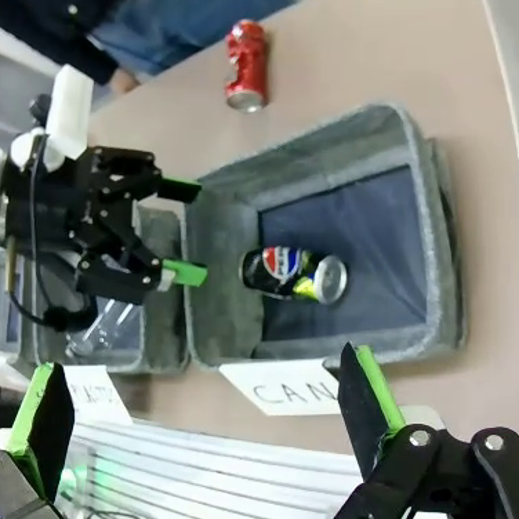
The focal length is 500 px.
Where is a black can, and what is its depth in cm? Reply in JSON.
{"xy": [286, 273], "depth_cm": 52.5}
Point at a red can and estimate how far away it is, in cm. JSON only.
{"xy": [246, 40], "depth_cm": 67.0}
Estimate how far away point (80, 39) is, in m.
0.934
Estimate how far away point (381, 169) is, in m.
0.499
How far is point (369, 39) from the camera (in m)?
0.564
